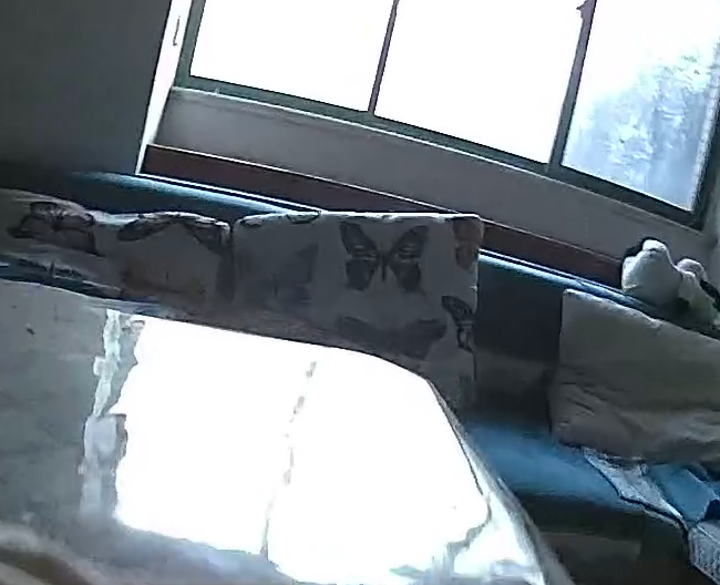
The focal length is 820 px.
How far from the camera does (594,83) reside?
3017mm

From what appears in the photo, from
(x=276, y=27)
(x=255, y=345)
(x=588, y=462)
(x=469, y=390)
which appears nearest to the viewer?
(x=255, y=345)

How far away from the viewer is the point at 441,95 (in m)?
2.95

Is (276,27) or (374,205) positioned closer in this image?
(374,205)

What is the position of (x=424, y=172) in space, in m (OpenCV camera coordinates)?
(0.225, -0.420, 2.836)

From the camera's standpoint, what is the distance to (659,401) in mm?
2103

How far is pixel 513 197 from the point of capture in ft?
9.52

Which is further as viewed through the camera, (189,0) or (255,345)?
(189,0)

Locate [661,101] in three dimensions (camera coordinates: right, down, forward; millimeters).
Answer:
(1183, -797, 3063)

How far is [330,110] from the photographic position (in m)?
2.87

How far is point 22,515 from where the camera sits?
0.29 m

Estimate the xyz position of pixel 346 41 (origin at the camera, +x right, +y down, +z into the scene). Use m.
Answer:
(-0.034, -0.909, 2.879)

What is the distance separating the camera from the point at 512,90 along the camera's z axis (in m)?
2.98

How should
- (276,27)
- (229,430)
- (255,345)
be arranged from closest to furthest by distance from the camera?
(229,430) < (255,345) < (276,27)

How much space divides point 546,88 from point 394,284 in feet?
4.53

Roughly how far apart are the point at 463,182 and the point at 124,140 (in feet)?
4.03

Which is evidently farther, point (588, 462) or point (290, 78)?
point (290, 78)

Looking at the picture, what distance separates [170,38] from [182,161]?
1.193ft

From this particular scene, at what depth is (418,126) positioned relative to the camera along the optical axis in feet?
9.69

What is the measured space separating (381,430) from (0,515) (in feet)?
0.92

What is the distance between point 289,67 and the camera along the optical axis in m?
2.86

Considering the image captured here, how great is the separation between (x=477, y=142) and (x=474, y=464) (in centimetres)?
259.5

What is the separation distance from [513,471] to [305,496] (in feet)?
4.32
